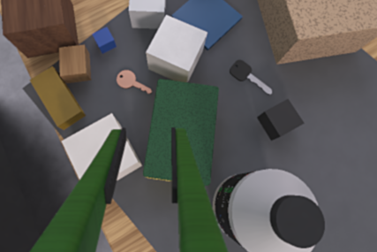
> Does the key located at 130,81 lie closer than 10 centimeters to the tips of the claw?
Nope.
> I'd like to know the vertical offset, gripper frame, from my fingers' line to the cube located at 91,143. Use cm.
Down 8.7 centimeters.
> quick check: the block located at 175,50 left or right of the tool tip
Right.
